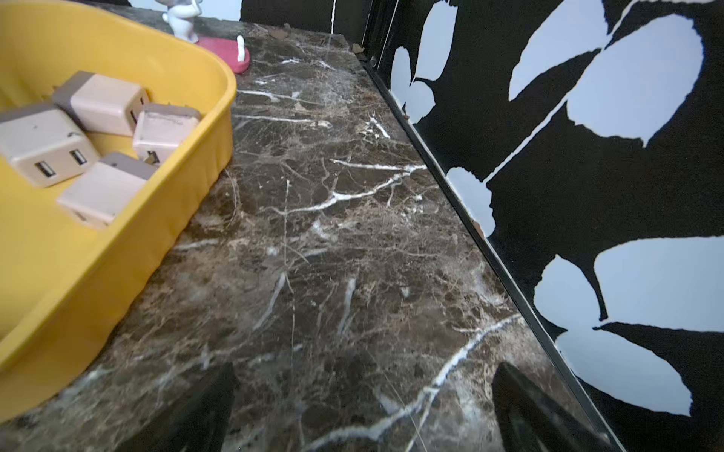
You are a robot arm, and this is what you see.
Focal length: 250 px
- how far is the hand from the yellow bin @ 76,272 at the finger tips
In centimeters, please.
- About 11.9 cm from the yellow bin.
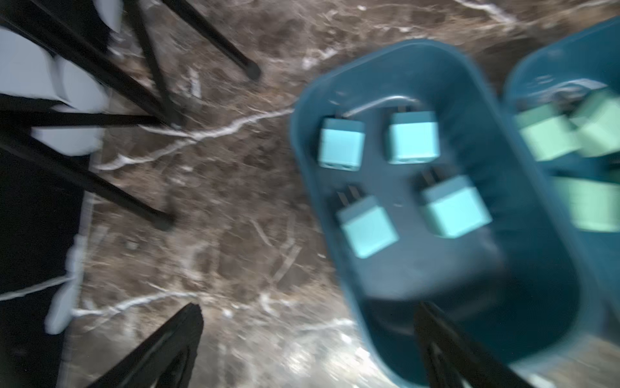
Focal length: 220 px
- how far is the hand from the dark teal oblong tray @ 504,278 at the finger tips
In centimeters, please.
- About 21.7 cm from the dark teal oblong tray @ 504,278.
